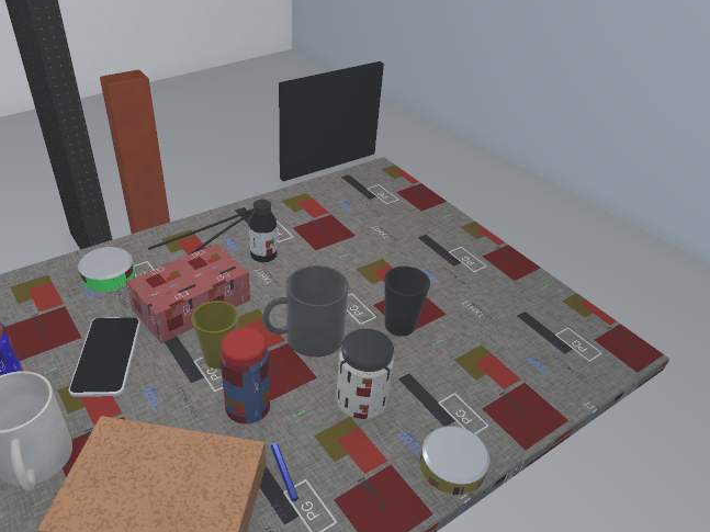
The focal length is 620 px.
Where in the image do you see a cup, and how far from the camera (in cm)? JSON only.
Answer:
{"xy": [404, 305], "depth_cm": 92.1}

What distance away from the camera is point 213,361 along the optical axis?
0.881m

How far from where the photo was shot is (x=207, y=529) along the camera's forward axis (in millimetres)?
653

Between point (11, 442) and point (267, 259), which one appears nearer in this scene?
point (11, 442)

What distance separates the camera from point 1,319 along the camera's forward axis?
94.0 centimetres

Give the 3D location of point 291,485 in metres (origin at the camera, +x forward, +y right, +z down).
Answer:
(0.748, -0.078, 0.268)

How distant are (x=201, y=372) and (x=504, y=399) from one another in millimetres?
439

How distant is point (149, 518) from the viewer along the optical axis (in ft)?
2.160

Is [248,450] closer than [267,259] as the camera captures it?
Yes

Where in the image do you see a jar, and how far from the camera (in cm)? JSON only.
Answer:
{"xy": [245, 375], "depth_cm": 75.5}

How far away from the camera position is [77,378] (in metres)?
0.852

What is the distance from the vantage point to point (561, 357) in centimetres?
96.3

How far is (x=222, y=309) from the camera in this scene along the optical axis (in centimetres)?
88.9

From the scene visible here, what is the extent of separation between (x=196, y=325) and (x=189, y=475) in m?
0.233

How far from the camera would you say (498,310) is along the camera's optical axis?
1.037 meters

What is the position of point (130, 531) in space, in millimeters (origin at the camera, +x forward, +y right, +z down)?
(645, -238, 281)

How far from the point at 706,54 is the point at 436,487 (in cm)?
238.2

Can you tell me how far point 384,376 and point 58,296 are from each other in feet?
1.832

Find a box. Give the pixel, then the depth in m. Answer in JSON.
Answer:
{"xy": [186, 290], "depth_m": 0.931}
